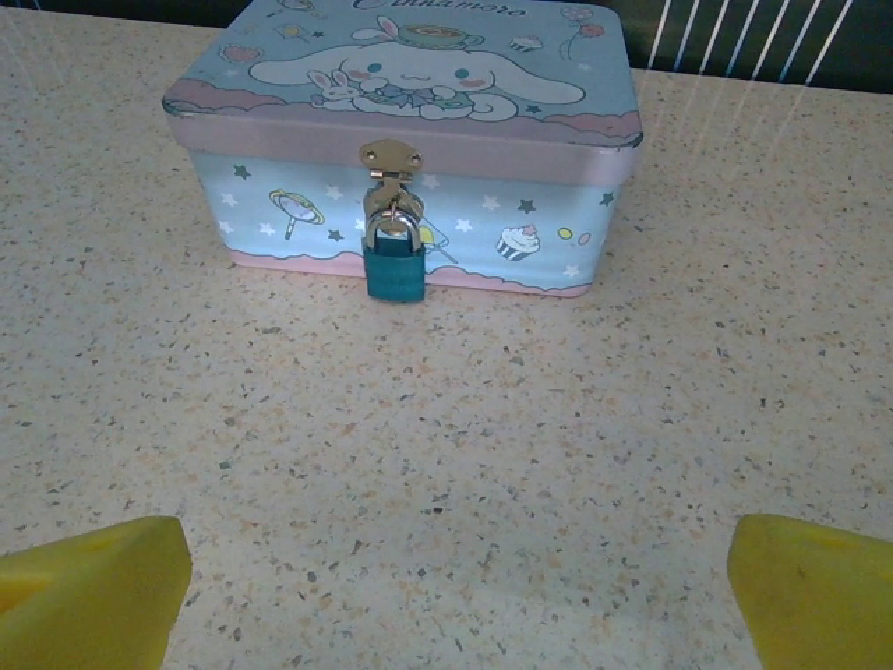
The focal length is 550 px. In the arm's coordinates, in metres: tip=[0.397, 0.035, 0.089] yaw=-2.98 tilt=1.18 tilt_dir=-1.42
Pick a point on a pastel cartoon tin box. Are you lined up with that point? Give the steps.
Pastel cartoon tin box: at (419, 154)
Where the gripper would land if lowered vertically: (446, 650)
Offset right in the image ~ -0.012 m
Offset up in the image ~ 0.141 m
Image right, in the arm's axes = (cos(yaw), sin(yaw)) = (cos(-2.98), sin(-2.98)) = (-0.987, -0.161)
Image up, in the arm's axes = (-sin(yaw), cos(yaw)) = (0.161, -0.987)
Move = offset right * image right + offset up * image up = -0.012 * (-0.987, -0.161) + 0.141 * (0.161, -0.987) = (0.035, -0.137) m
Target = tip + move = (0.397, 0.035) + (0.035, -0.137) = (0.432, -0.102) m
Distance to move = sqrt(0.035**2 + (-0.137)**2) = 0.141 m
Lined up (within 0.02 m)? 0.141 >= 0.02, so no
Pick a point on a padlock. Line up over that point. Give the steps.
Padlock: at (395, 265)
Where the gripper would land if lowered vertically: (446, 650)
Offset right in the image ~ -0.022 m
Offset up in the image ~ 0.133 m
Image right, in the arm's axes = (cos(yaw), sin(yaw)) = (cos(-2.98), sin(-2.98)) = (-0.987, -0.161)
Image up, in the arm's axes = (-sin(yaw), cos(yaw)) = (0.161, -0.987)
Move = offset right * image right + offset up * image up = -0.022 * (-0.987, -0.161) + 0.133 * (0.161, -0.987) = (0.043, -0.128) m
Target = tip + move = (0.397, 0.035) + (0.043, -0.128) = (0.440, -0.093) m
Distance to move = sqrt(0.043**2 + (-0.128)**2) = 0.135 m
Lined up before the move (within 0.02 m)? 0.135 >= 0.02, so no
